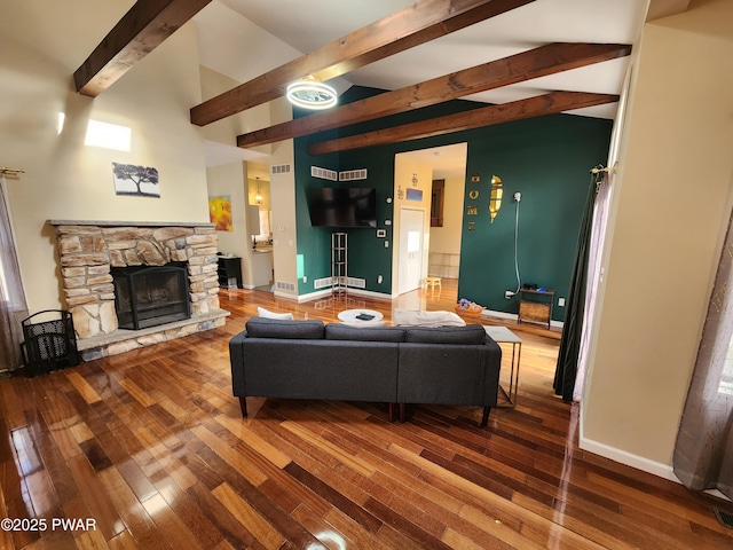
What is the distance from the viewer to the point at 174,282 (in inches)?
165

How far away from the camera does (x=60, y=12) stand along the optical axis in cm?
306

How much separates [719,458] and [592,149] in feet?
12.7

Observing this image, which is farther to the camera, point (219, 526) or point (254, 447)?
point (254, 447)

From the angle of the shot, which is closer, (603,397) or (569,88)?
(603,397)

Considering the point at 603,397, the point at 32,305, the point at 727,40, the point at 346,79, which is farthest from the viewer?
the point at 346,79

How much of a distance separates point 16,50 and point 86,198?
142 cm

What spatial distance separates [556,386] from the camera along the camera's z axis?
281 cm

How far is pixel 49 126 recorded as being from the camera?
10.1 ft

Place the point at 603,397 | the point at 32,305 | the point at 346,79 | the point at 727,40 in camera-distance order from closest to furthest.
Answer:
the point at 727,40, the point at 603,397, the point at 32,305, the point at 346,79

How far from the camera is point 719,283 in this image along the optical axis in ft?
5.23

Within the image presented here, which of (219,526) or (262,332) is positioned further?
(262,332)

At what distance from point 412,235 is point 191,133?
4.53m

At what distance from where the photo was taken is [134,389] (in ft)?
9.11

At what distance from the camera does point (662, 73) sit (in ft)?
5.44

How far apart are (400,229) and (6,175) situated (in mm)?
5419

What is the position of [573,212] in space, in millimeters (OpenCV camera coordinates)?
(3044, -919, 4324)

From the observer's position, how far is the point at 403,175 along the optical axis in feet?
20.1

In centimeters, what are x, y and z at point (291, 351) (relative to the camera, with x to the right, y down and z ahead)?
(-56, 57, 221)

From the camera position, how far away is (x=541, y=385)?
117 inches

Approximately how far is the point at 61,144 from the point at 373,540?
4617 mm

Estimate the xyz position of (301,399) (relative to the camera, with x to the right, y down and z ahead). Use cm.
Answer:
(-56, 107, 252)

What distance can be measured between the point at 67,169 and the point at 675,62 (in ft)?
17.2
